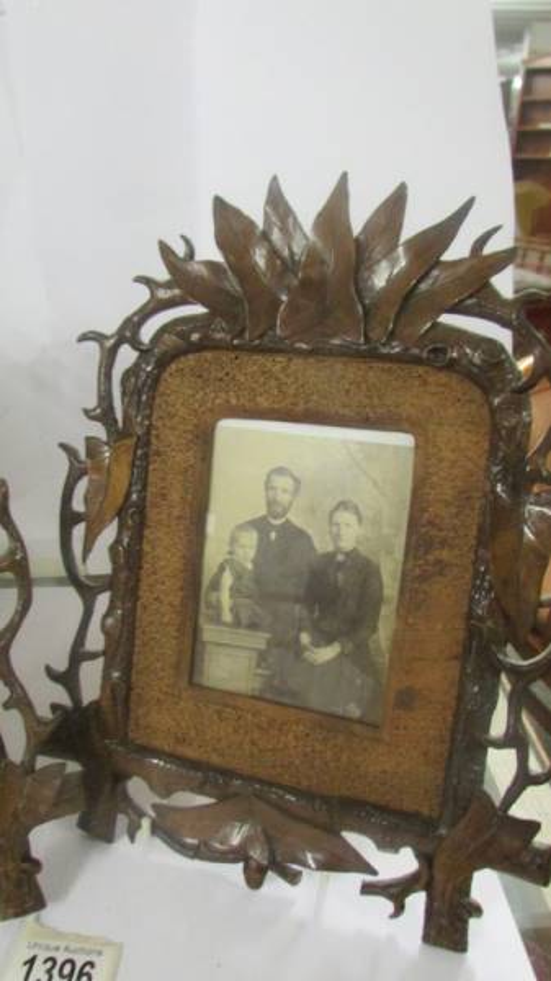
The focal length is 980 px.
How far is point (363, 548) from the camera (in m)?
0.449
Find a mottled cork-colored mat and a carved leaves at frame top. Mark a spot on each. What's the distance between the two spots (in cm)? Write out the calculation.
Mottled cork-colored mat: at (424, 577), depth ≈ 44.1 cm
Carved leaves at frame top: at (331, 272), depth ≈ 43.1 cm
Offset in the image plane ≈ 14.2 cm
Depth offset = 44.1 − 43.1 = 1.0 cm
Distance = √(offset in the image plane² + depth offset²) = √(14.2² + 1.0²) = 14.2 cm
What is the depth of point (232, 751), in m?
0.484
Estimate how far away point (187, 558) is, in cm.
47.8
